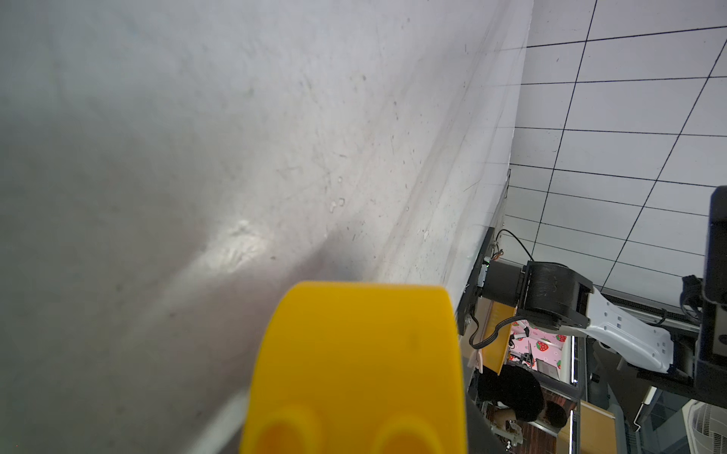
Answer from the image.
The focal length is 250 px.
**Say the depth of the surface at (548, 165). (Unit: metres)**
0.565 metres

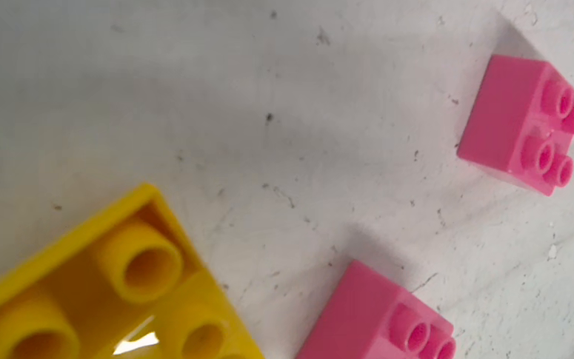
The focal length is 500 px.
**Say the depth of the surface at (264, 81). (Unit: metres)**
0.100 metres

